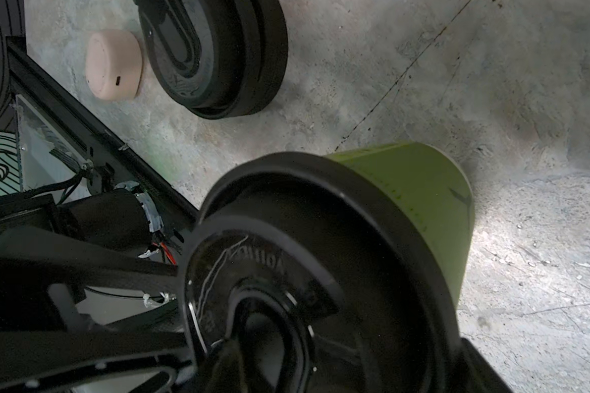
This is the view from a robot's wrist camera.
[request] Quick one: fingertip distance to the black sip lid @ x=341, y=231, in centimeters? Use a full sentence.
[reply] The gap from the gripper tips to the black sip lid @ x=341, y=231 is around 4.1cm.
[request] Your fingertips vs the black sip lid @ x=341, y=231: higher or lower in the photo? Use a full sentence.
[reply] The fingertips are lower in the photo.
